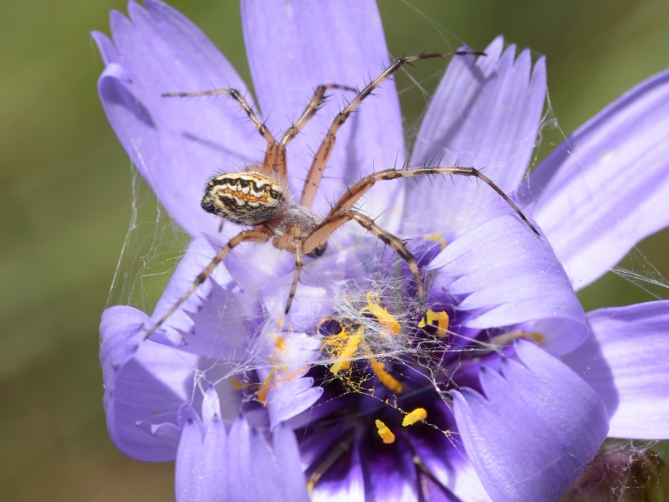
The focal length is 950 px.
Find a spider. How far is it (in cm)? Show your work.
Position in the image: (292, 218)
Endpoints: (145, 339), (482, 54)
Size in the image = sqrt((482 - 145)**2 + (339 - 54)**2) = 441 px
Physical size ~ 2.4 cm
Depth = focal length * physical size / size in the image = 950 * 2.4 / 441 = 5.2 cm
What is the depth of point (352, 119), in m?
0.052
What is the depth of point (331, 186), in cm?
5.4
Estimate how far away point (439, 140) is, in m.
0.051
